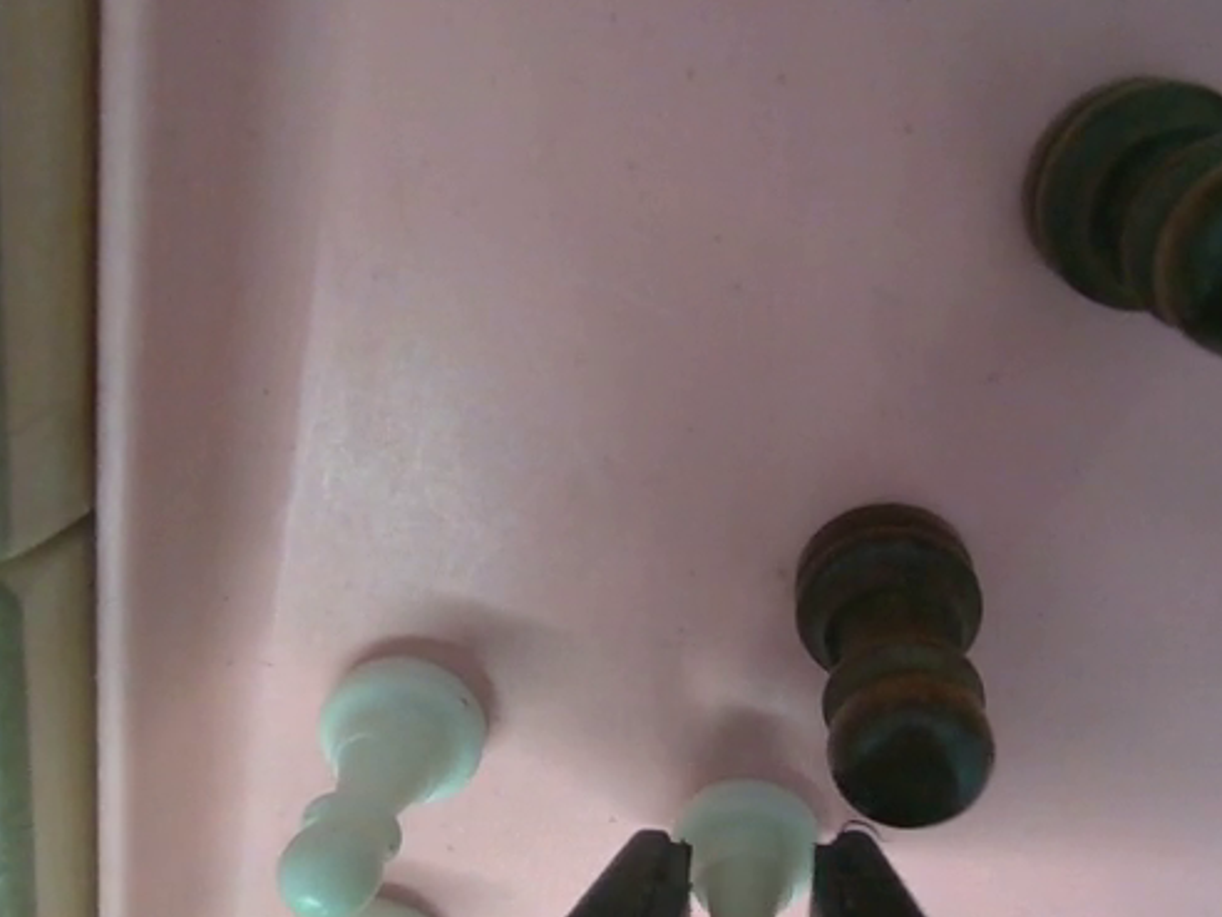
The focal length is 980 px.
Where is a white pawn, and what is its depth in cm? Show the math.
Pixel: (403, 731)
Opposite edges: (280, 886), (451, 673)
Size in the image = sqrt((451 - 280)^2 + (886 - 673)^2) = 273 px
Actual size ≈ 2.3 cm
Depth = focal length * actual size / size in the image = 980 * 2.3 / 273 = 8.3 cm
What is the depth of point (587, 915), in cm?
7.0
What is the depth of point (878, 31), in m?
0.067
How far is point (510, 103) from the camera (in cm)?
7.0
